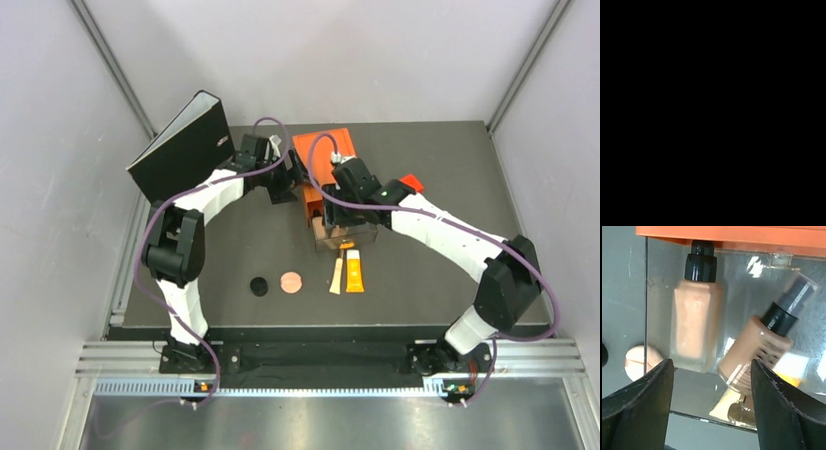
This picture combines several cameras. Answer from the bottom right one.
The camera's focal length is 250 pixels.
(1) How far does the camera sit from the spot at pixel (681, 395)?
Solution: 34cm
(2) From this vantage point, how far off is the spot at pixel (658, 344)?
Solution: 33cm
(3) Need the closer of the spot at pixel (712, 392) and the spot at pixel (785, 305) to the camera.
Solution: the spot at pixel (785, 305)
(4) In the actual world, the spot at pixel (681, 395) is how far from the spot at pixel (619, 417)?
Solution: 28cm
